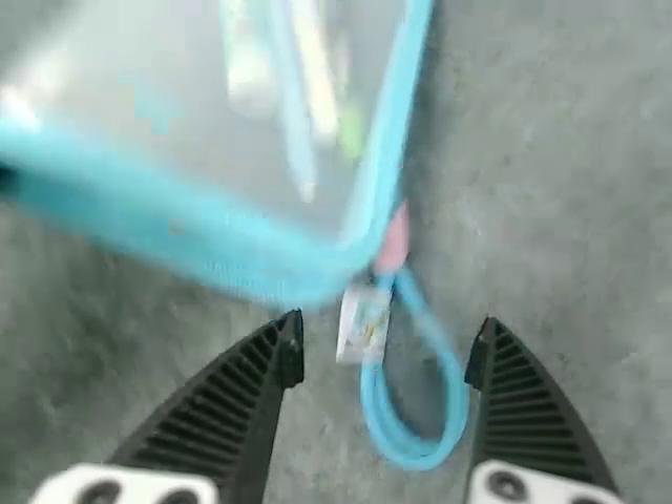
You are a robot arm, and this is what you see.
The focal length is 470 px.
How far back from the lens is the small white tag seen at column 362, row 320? 21.6 centimeters
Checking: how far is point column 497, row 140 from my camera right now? 24.3 centimeters
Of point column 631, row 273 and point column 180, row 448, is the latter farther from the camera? no
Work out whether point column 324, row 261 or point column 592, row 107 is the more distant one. point column 592, row 107
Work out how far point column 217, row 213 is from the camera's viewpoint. 15.1 centimeters
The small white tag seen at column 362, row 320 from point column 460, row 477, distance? 7.9 centimeters
